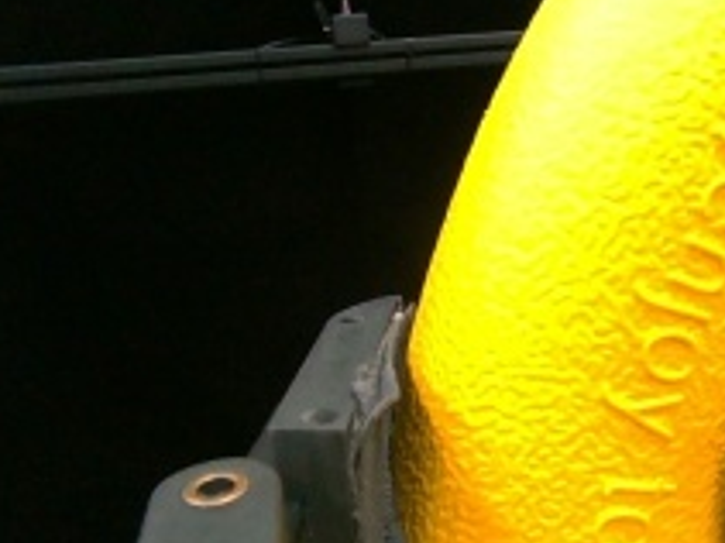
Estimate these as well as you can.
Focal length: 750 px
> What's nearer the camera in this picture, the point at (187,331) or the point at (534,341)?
The nearer one is the point at (534,341).
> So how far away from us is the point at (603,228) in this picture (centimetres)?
About 6.9 centimetres from the camera.
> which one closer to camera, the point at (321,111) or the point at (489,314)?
I'd say the point at (489,314).
